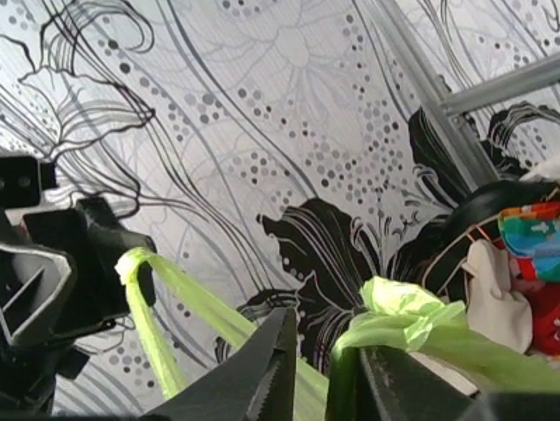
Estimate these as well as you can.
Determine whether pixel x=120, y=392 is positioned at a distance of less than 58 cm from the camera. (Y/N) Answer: N
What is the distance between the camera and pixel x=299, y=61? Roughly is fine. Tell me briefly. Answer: Roughly 96 cm from the viewpoint.
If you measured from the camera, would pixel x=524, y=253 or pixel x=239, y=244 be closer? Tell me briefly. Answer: pixel x=524, y=253
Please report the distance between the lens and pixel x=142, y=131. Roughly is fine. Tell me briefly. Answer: Depth: 87 cm.
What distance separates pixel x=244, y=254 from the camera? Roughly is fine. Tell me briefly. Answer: Around 92 cm.
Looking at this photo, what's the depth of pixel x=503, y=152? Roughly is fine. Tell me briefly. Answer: 99 cm or so.
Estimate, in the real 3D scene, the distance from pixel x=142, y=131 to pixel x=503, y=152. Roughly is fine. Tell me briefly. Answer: Somewhere around 63 cm.
